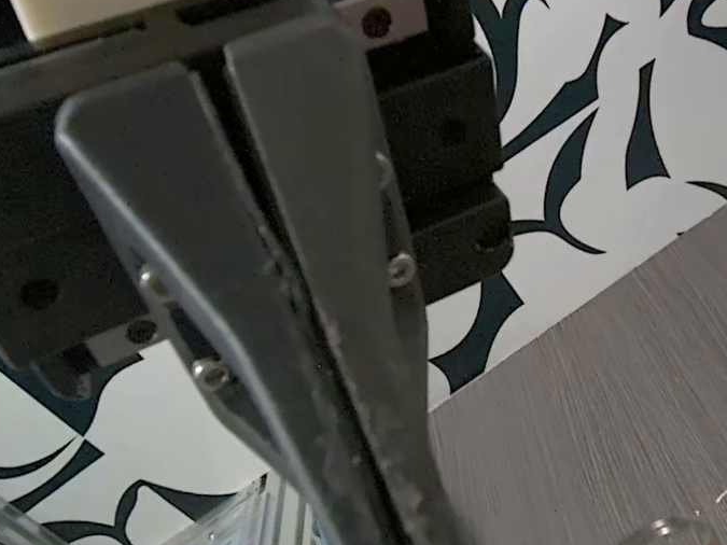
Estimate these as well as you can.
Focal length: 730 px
What depth would a depth sensor at the camera report for the spot at column 349, row 354?
About 9.1 centimetres
Which object has the greater depth, the spot at column 78, row 533 or the spot at column 535, row 347?
The spot at column 78, row 533
Okay, the spot at column 247, row 346 versus the spot at column 531, row 54: which one's closer to the camera?
The spot at column 247, row 346
Quick sanity check: the spot at column 213, row 251 more than 5 centimetres out from the camera? True or false?
True
Are the camera and the spot at column 17, row 115 separated by more than 5.5 centimetres? True or false?
True
